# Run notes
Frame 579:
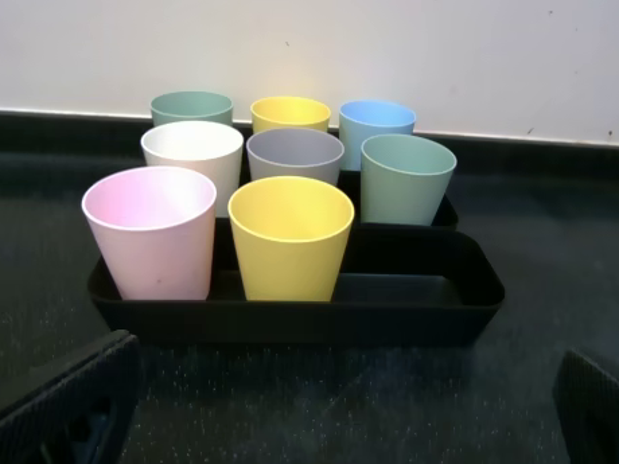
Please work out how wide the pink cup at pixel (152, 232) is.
Approximately 65 mm
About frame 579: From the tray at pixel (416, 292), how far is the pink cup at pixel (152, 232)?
Approximately 196 mm
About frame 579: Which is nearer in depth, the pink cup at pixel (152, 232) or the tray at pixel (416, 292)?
The pink cup
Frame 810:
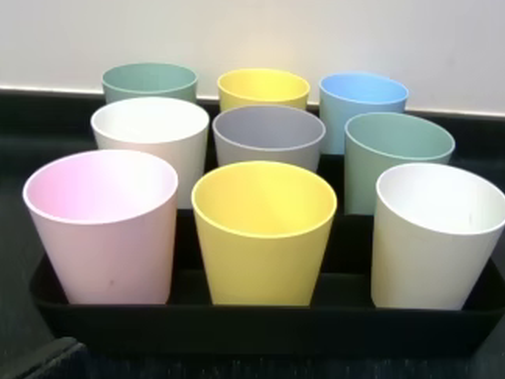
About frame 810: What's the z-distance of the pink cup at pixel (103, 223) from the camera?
Approximately 228 mm
